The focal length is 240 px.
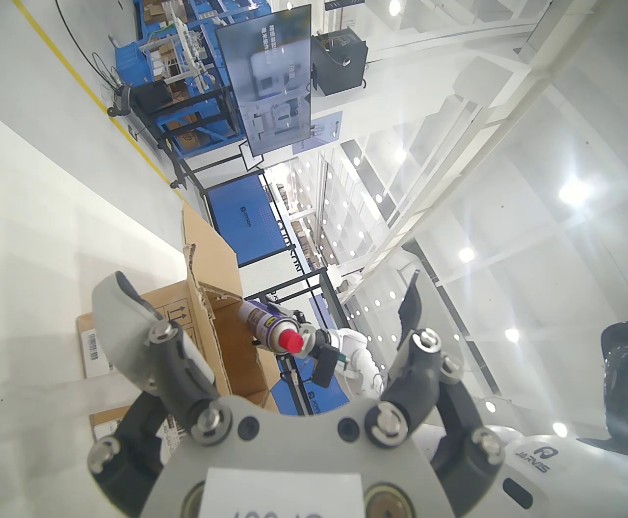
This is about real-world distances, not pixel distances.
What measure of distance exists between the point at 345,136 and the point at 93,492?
14.578 feet

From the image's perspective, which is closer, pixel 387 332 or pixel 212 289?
pixel 212 289

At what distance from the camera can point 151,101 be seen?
6.897 feet

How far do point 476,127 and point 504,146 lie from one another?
0.79m

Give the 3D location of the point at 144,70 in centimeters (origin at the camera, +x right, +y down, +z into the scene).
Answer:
(-174.9, -217.1, 247.2)

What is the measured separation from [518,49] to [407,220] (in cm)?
328.3

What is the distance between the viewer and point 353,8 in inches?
130.37

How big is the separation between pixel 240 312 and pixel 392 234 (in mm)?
5491

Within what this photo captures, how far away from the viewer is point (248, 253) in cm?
363.0

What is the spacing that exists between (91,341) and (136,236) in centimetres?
30.5

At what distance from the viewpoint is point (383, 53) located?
10.756 ft

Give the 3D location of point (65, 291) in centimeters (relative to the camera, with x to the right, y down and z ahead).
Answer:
(-30.7, 3.7, 28.8)

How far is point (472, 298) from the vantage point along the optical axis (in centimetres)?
478.8

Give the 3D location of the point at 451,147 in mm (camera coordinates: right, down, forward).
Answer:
(2764, -2119, 4156)

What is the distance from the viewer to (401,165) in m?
4.91

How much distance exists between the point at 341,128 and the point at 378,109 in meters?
0.64

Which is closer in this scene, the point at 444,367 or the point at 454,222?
the point at 444,367

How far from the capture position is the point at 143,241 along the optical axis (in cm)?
53.0

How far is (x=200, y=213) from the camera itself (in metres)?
3.58

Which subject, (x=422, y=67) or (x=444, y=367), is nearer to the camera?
(x=444, y=367)

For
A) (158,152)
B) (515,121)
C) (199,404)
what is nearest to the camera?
(199,404)

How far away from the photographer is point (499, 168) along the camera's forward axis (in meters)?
4.14

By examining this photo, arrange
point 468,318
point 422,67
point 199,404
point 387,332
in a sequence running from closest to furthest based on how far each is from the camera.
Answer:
point 199,404, point 422,67, point 468,318, point 387,332
